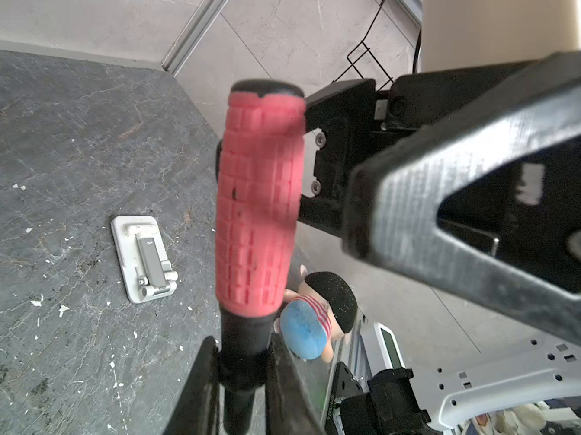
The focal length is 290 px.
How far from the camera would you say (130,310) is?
32.8 cm

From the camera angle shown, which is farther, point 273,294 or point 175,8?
point 175,8

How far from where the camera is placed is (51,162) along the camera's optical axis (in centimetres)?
32.8

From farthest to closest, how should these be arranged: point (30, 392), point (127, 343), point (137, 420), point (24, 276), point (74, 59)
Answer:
point (74, 59)
point (127, 343)
point (137, 420)
point (24, 276)
point (30, 392)

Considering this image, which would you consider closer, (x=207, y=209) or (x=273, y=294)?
(x=273, y=294)

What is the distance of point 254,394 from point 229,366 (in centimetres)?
1.2

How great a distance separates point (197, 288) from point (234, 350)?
0.37 meters

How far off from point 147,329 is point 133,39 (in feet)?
1.86

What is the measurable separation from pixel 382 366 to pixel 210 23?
2.735 ft

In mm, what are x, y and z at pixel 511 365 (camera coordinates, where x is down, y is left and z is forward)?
(160, -253, 403)

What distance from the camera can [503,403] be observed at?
1.333 ft

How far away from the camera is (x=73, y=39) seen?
0.45 m

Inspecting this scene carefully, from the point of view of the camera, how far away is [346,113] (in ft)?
0.40

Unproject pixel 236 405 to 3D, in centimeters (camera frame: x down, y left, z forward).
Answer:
(3.9, 1.3, 6.7)

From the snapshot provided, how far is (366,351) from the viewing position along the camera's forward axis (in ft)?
2.31

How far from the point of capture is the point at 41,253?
27.5 cm

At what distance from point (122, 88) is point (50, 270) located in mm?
377

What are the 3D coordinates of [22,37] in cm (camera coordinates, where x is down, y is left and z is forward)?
(-26.8, 42.8, 38.2)

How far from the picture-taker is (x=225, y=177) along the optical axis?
0.07 m

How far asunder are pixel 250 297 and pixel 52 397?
286mm

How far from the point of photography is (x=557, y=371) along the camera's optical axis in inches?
14.91

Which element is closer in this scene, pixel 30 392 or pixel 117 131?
pixel 30 392

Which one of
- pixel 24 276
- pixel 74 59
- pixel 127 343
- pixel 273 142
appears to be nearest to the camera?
pixel 273 142
